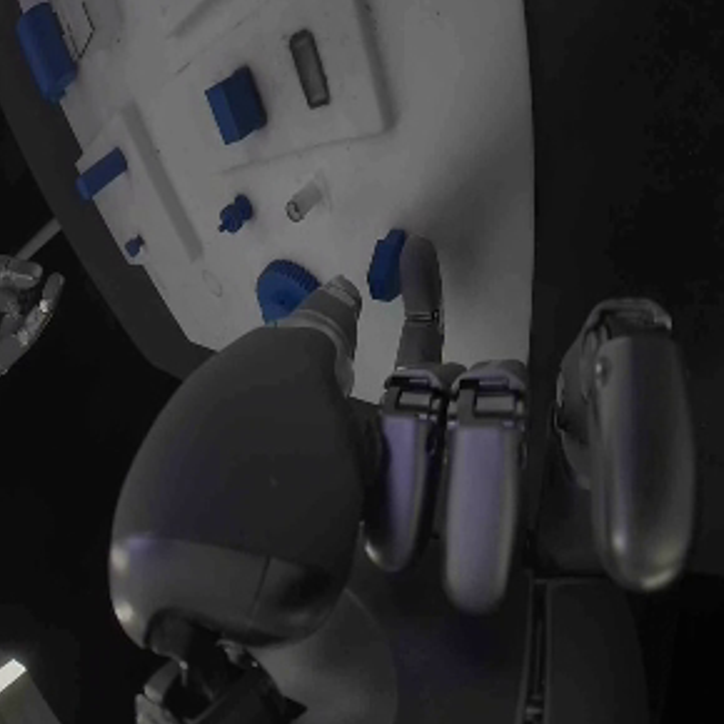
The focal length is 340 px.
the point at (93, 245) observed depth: 407 mm
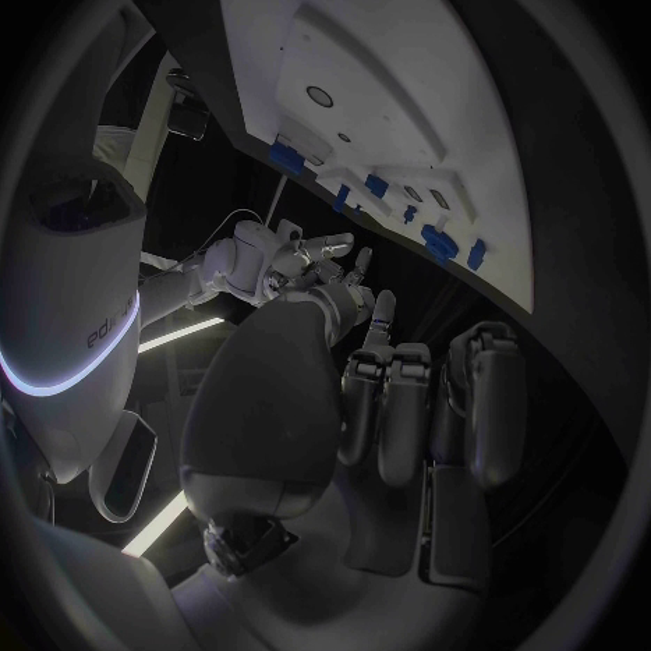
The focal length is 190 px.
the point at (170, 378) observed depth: 1738 mm
